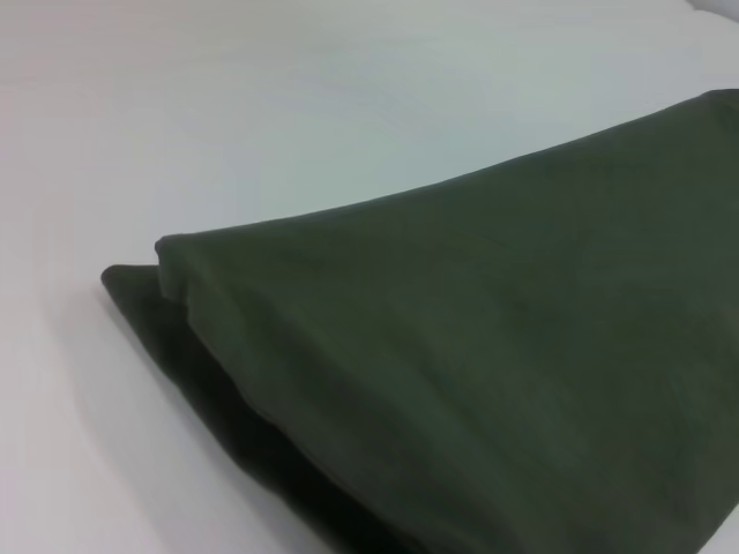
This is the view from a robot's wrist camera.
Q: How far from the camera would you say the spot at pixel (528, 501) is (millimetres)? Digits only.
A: 233
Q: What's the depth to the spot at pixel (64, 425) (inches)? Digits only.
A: 9.7
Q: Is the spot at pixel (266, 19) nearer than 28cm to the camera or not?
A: no
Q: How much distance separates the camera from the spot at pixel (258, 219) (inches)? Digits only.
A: 14.2
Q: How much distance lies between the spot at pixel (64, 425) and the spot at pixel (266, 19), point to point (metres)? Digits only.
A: 0.426
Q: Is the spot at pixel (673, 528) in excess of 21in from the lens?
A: no
